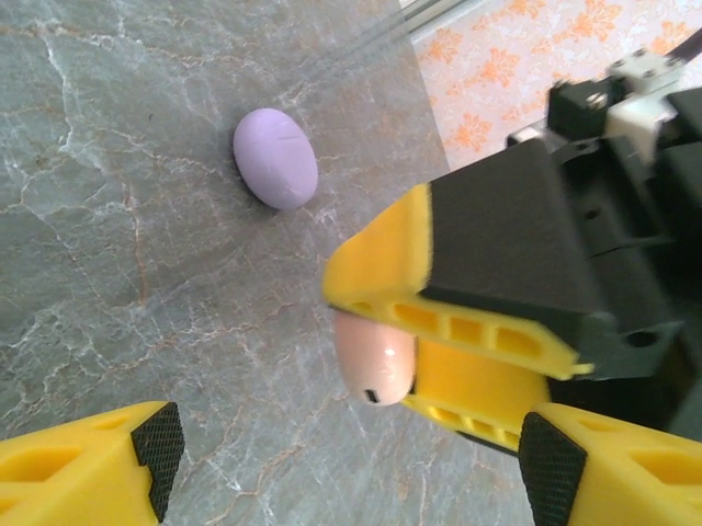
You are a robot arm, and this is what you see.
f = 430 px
The distance from the camera to pixel (x=48, y=397) is 110mm.
Measured point to point, pixel (x=505, y=167) and pixel (x=48, y=397) are 132mm apart.
The estimated depth of pixel (x=660, y=447) from the camera is 68mm.
In camera coordinates, pixel (x=505, y=167) has a depth of 111mm.
The range from the camera to pixel (x=471, y=399) is 138mm.
In camera coordinates, pixel (x=276, y=152) has a depth of 196mm.
